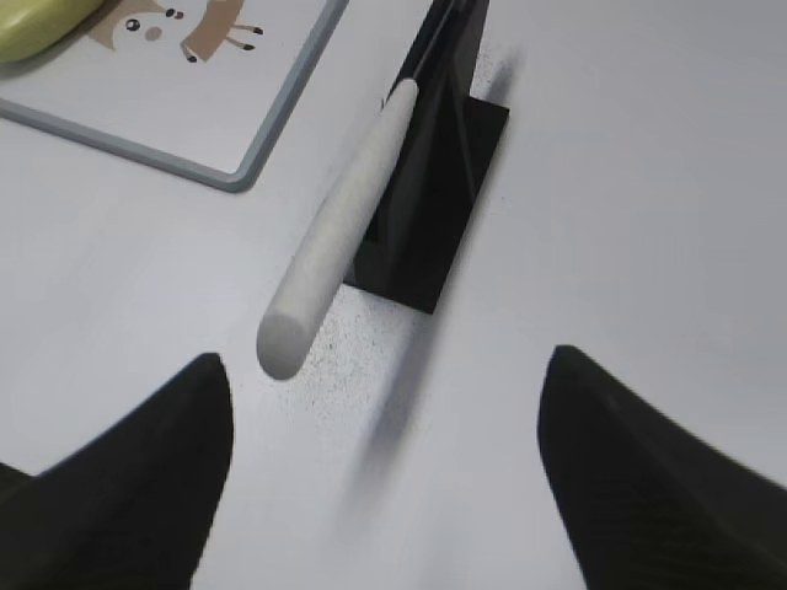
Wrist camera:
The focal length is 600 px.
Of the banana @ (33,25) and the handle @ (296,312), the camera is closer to the handle.
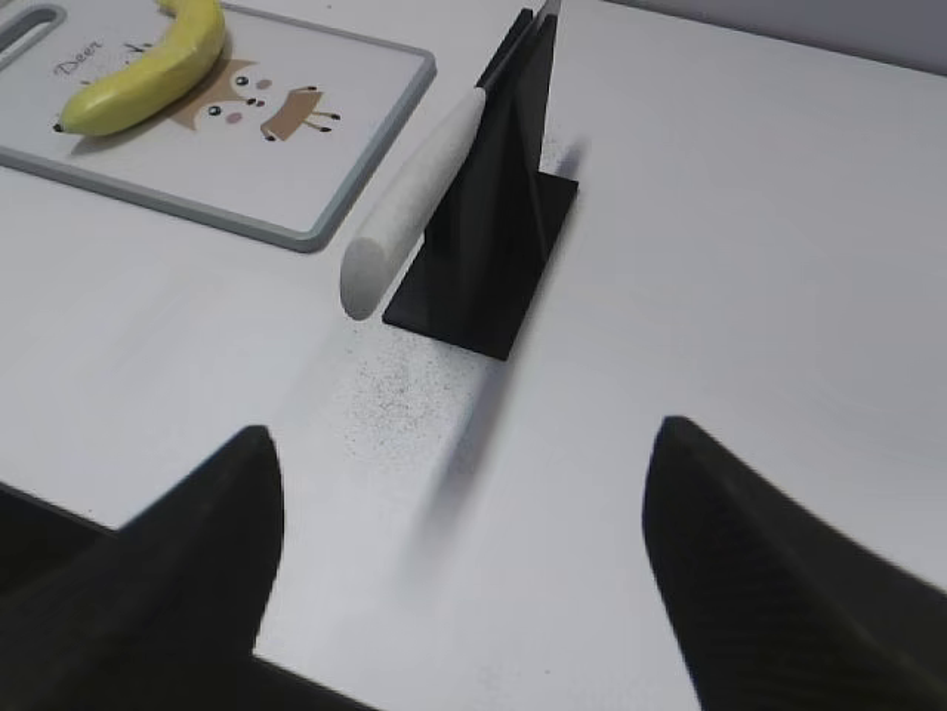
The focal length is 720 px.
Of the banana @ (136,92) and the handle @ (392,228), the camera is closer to the handle.
